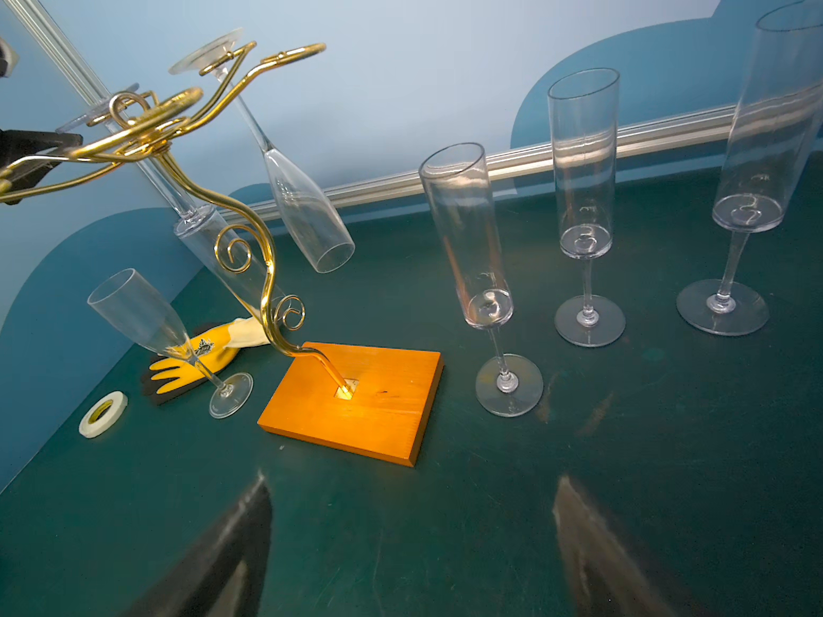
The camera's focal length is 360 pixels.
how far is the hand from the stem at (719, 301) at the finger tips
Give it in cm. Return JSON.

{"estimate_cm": 41.8}

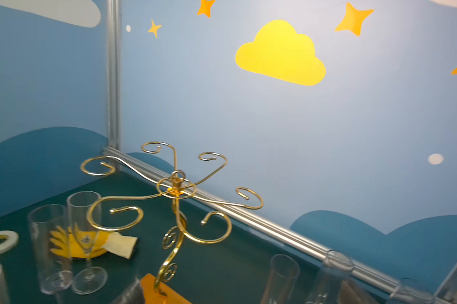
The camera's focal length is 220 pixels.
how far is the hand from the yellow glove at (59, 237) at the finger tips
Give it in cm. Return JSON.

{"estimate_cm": 39.1}

